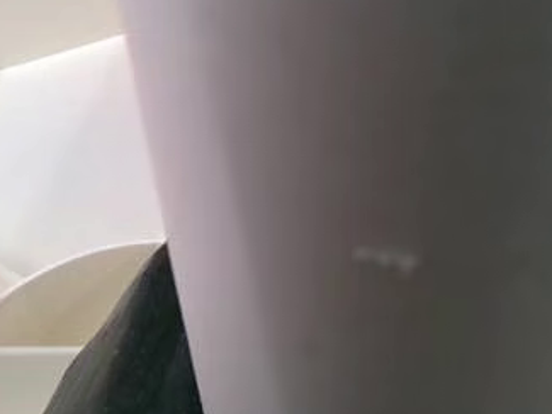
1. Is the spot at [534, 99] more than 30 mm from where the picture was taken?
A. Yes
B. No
A
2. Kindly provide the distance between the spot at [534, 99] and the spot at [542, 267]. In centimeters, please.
1.4 cm
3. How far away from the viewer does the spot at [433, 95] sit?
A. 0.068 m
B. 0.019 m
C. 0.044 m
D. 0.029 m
C
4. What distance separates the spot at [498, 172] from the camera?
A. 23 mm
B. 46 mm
B
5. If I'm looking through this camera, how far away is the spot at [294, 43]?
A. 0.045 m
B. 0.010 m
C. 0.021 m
A
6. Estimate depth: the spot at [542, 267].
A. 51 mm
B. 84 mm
A
